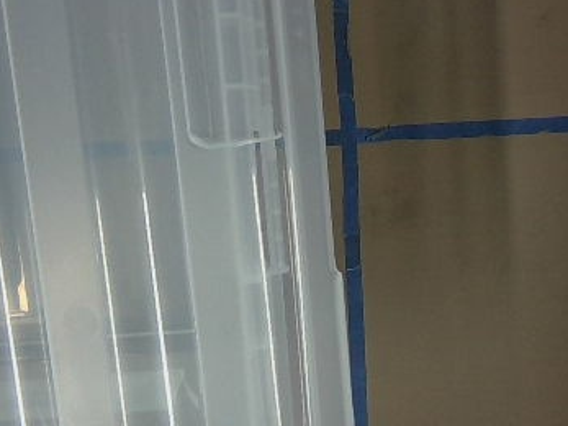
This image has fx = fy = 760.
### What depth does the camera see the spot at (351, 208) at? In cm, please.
That's 48.7 cm.

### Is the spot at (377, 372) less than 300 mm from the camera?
no

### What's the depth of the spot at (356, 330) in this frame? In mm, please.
About 498 mm.

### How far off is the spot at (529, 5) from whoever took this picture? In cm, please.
46.8 cm or so.

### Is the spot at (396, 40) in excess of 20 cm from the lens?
yes

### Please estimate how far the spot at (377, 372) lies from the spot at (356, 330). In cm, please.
It's about 3.2 cm.

